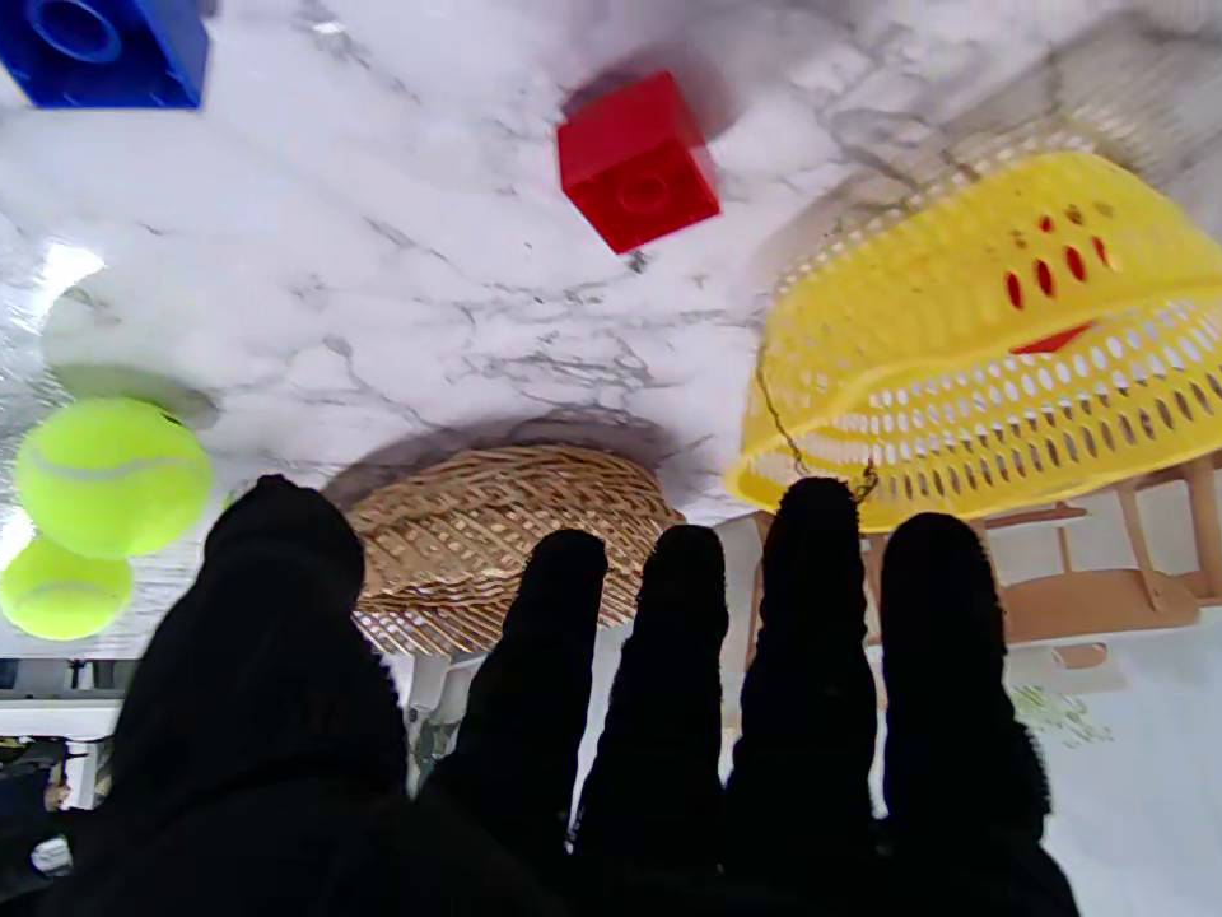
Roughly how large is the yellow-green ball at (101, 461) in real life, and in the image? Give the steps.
Physical size ≈ 6.2 cm
Endpoints: (66, 408), (159, 548)
Apparent size = √((159 - 66)² + (548 - 408)²) = 168 px
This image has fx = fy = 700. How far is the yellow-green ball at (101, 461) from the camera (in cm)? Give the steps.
Depth = focal length × physical size / apparent size = 700 × 6.2 / 168 = 25.8 cm
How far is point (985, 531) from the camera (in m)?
0.683
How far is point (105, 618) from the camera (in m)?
0.424
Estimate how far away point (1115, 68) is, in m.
0.176
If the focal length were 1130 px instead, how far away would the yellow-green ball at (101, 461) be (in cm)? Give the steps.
Depth = focal length × physical size / apparent size = 1130 × 6.2 / 168 = 41.7 cm
